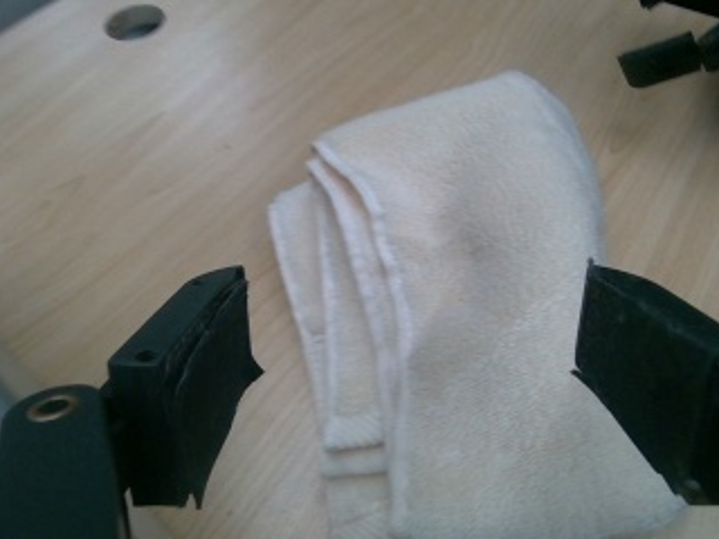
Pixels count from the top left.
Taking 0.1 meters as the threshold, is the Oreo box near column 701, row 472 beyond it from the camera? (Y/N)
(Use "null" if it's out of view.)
null

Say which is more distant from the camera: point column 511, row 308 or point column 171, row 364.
point column 511, row 308

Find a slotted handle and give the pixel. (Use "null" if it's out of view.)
null

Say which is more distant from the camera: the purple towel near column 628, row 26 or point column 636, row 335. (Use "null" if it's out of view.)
null

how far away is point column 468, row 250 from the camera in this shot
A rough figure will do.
0.20 meters

